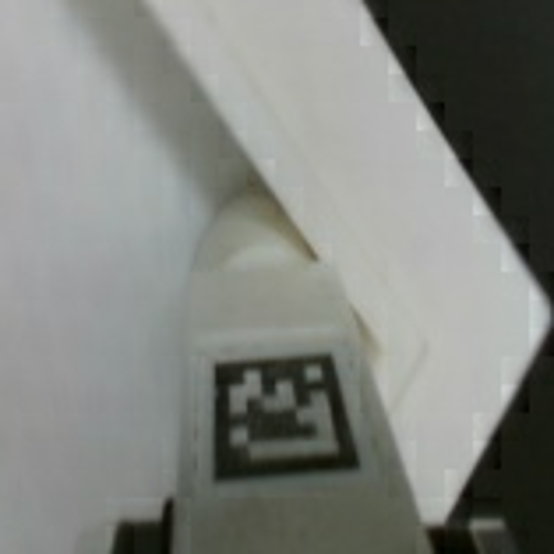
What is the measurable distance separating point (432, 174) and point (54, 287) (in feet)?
0.306

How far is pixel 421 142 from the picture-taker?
0.380ft

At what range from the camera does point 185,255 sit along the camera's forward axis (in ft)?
0.468

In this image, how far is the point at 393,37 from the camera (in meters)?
0.139

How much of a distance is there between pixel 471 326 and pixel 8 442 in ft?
0.387

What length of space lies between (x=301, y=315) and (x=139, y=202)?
63 mm

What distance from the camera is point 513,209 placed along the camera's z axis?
0.151m

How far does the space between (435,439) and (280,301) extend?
0.052m

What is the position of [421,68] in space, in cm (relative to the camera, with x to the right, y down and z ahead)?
(3.6, -2.9, 14.2)

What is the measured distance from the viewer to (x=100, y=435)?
14.9cm

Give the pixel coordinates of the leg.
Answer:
[291, 407]

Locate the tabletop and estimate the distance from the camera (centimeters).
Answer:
[65,195], 13.7 centimeters

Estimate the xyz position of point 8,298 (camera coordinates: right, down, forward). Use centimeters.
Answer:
(-6.8, 0.3, 14.0)

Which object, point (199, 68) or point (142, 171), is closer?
point (199, 68)

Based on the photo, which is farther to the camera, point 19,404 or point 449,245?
point 19,404

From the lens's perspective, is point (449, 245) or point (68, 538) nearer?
point (449, 245)

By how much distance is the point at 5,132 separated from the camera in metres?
0.133

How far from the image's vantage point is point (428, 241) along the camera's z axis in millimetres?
120

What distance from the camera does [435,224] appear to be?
0.391ft
